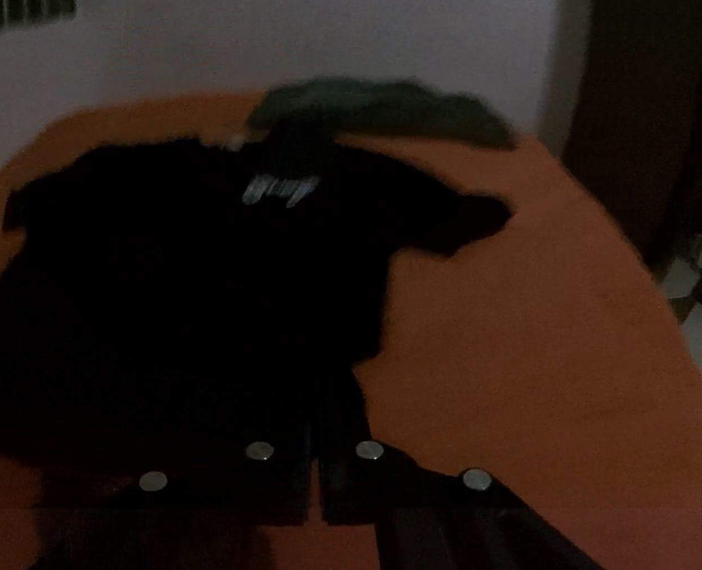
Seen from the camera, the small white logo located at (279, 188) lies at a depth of three hundred seventy-seven millimetres.
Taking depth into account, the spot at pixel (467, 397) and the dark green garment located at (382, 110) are five hundred fifty-three millimetres apart.
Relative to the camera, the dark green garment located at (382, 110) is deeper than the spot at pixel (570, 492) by four hundred thirty-six millimetres.
